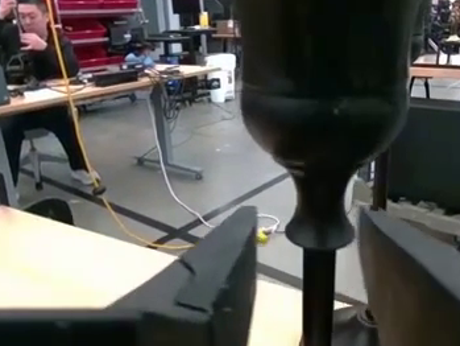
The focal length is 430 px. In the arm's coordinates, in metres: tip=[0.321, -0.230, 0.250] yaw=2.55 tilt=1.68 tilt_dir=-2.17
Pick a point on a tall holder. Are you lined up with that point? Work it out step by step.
Tall holder: pixel (328, 19)
Going straight down, the gripper lands at: (306, 222)
Gap right in the image: about 0.005 m
Gap up in the image: about -0.013 m, ignoring height (the point only appears above the landing spot because of the viewpoint)
Image right, in the arm's axes = (cos(yaw), sin(yaw)) = (cos(2.55), sin(2.55)) = (-0.830, 0.558)
Image up, in the arm's axes = (-sin(yaw), cos(yaw)) = (-0.558, -0.830)
Move = gap right * image right + gap up * image up = 0.005 * (-0.830, 0.558) + (-0.013) * (-0.558, -0.830) = (0.003, 0.014) m
New position = tip + move = (0.321, -0.230) + (0.003, 0.014) = (0.324, -0.216) m
Distance to move = sqrt(0.003^2 + 0.014^2) = 0.014 m
Lined up (within 0.02 m)? 0.014 < 0.02, so yes
